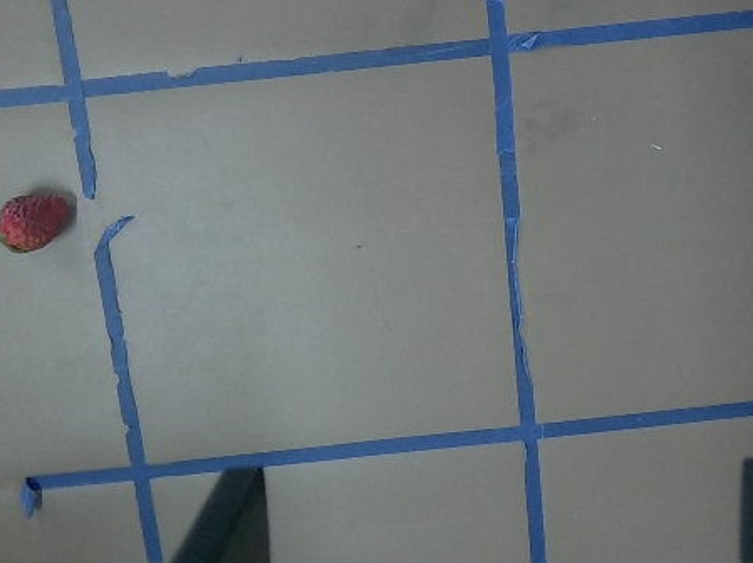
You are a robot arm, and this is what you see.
finger alignment to the strawberry	Left 243 mm and up 17 mm.
forward distance from the fingertips along the tool axis to the strawberry	273 mm.
